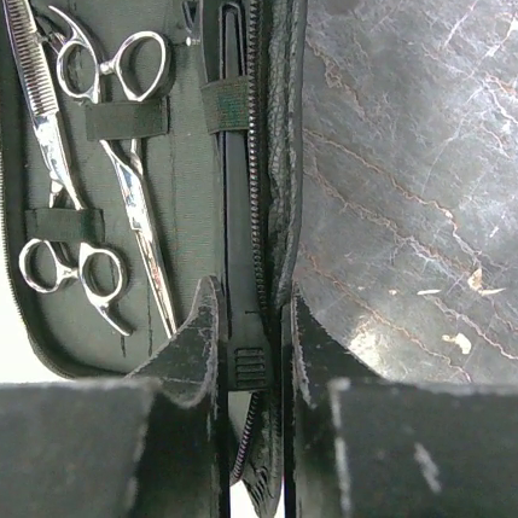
- Suppose two grippers wait at opposite side edges of the image. Which one, left or right, has the longer reach to the plain scissors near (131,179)?
- Right
- Is the plain scissors's pixel x-coordinate greater than half the image width?
- No
